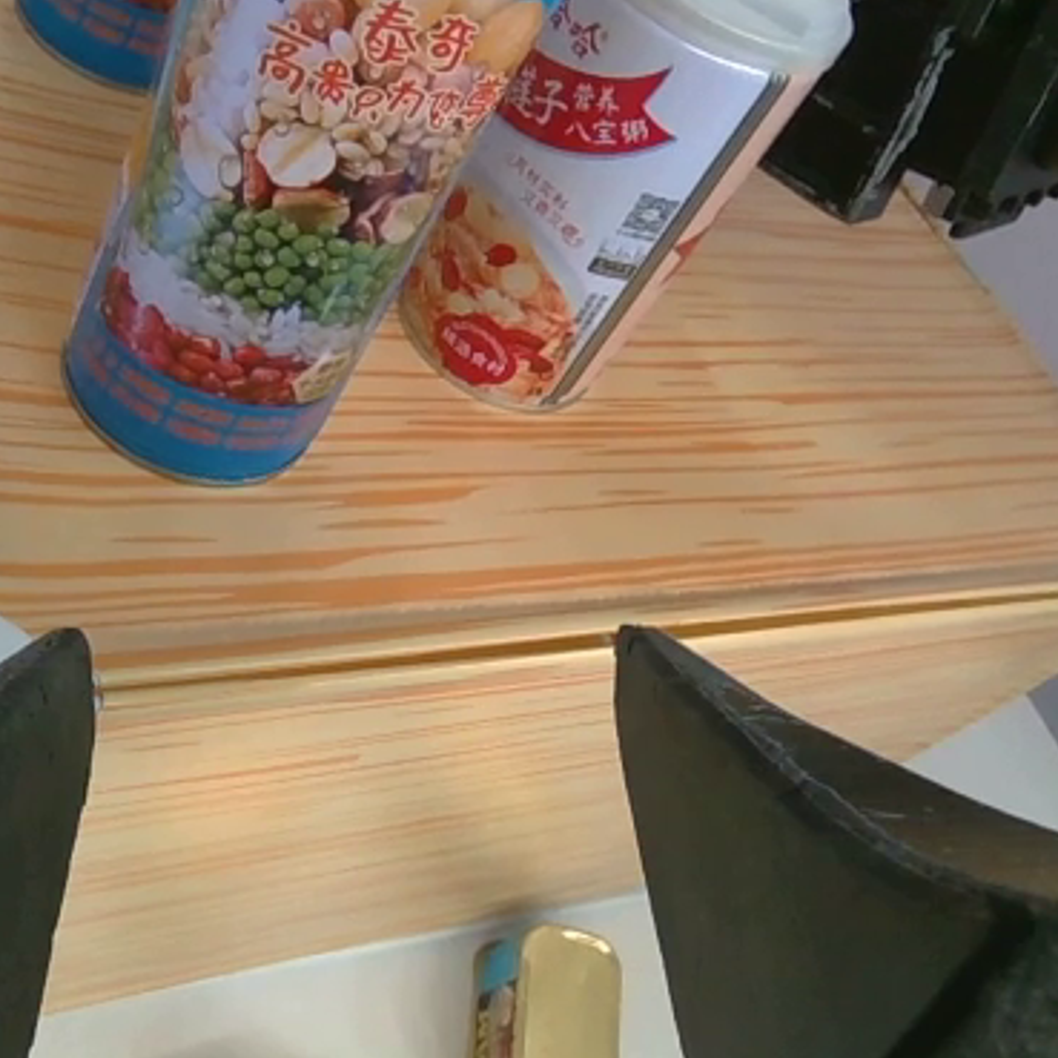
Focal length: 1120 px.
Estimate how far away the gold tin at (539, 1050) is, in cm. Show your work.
Real size ≈ 6.3 cm
Edge pixels: (475, 1046), (618, 1055)
Size in the image = √((618 - 475)² + (1055 - 1046)²) = 143 px
Depth = focal length × real size / size in the image = 1120 × 6.3 / 143 = 49.3 cm
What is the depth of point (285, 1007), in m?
0.503
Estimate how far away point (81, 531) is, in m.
0.235
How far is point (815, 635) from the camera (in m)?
0.305
